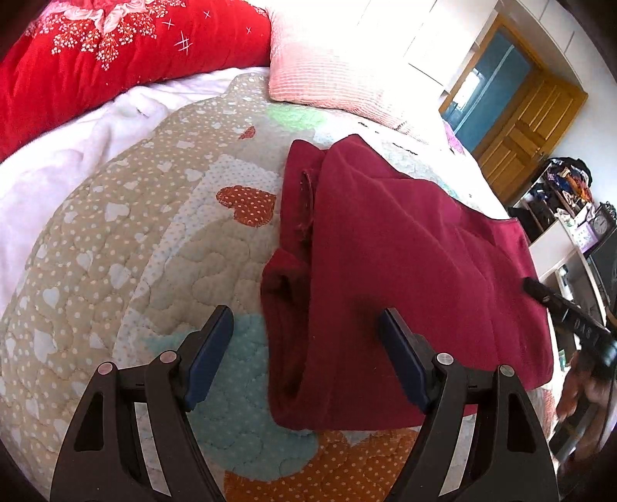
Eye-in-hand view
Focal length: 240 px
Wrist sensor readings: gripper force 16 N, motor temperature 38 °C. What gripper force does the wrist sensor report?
16 N
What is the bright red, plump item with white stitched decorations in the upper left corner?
A pillow or cushion
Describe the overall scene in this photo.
A folded dark red cloth item lies on a bed covered with a heart-patterned patchwork quilt, with black gripper fingers in front of it. Red and pink pillows are at the back of the bed. Further away there is a wooden door, a cluttered shelf, and a hand holding a black device at the right edge.
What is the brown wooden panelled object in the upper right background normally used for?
Closing off a doorway
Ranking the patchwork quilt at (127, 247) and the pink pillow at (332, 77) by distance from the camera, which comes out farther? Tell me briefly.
The farther one is the pink pillow.
